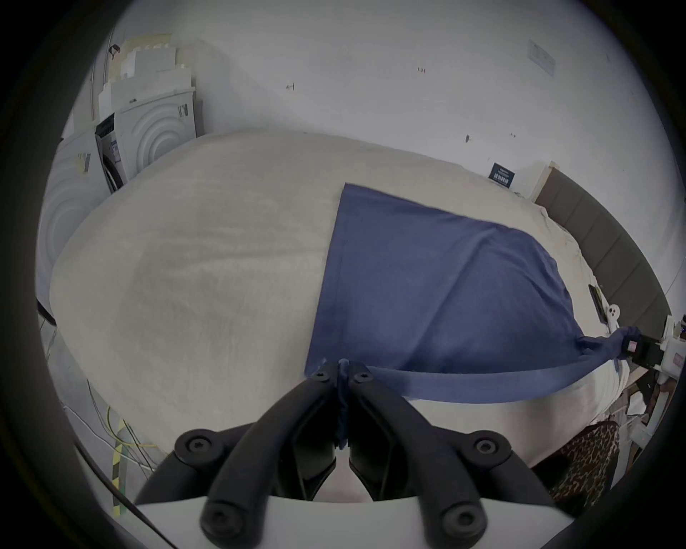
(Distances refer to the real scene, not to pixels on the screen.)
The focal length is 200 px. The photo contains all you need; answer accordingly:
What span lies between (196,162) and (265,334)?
0.656 m

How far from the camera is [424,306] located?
248 millimetres

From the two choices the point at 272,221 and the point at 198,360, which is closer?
the point at 198,360

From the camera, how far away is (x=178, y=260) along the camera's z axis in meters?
0.238

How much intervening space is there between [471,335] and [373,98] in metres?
1.098

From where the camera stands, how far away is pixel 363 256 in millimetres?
291

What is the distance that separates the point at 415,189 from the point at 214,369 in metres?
0.555

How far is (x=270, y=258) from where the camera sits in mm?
265

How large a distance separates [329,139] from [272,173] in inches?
19.28

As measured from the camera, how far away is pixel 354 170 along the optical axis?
20.03 inches

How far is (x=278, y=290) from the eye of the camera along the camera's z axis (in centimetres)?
23.5

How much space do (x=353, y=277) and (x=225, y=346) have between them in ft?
0.570

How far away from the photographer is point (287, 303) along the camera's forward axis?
0.225 metres

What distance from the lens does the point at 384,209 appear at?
0.377m

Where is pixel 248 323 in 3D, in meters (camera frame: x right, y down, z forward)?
(-0.104, 0.053, 0.202)

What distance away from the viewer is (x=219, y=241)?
0.272m

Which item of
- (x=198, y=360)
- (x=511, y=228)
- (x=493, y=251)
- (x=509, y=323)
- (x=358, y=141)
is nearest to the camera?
(x=198, y=360)

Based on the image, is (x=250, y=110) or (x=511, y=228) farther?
(x=250, y=110)

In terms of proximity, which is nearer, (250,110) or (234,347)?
(234,347)

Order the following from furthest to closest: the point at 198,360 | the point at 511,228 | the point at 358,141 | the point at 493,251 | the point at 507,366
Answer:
the point at 358,141 > the point at 511,228 > the point at 493,251 > the point at 507,366 > the point at 198,360

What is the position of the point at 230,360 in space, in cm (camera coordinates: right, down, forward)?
(-11.5, 8.7, 17.3)

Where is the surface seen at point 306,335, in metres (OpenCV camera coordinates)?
(-0.040, 0.063, 0.205)

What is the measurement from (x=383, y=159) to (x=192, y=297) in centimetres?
70.2
